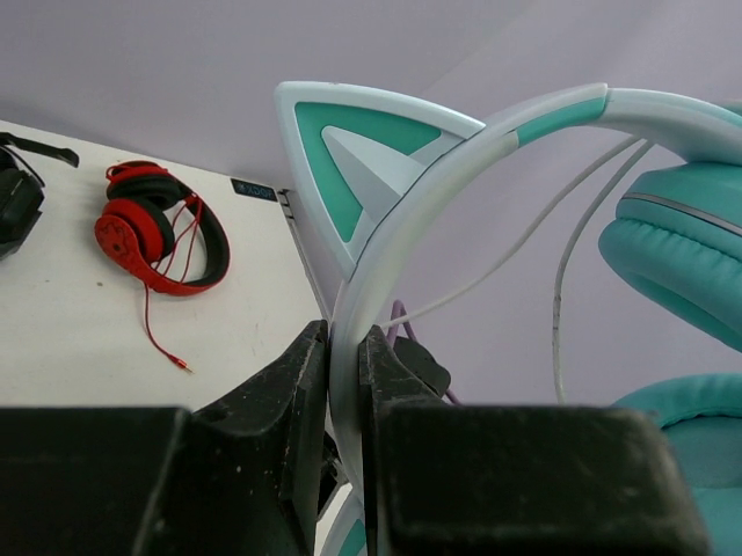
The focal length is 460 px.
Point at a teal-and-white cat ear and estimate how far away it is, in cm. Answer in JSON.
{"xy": [362, 144], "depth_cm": 11.5}
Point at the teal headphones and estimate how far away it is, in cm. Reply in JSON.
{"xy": [383, 159], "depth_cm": 11.6}
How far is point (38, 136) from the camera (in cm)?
56.5
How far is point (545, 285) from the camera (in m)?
0.706
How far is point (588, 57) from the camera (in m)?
0.665
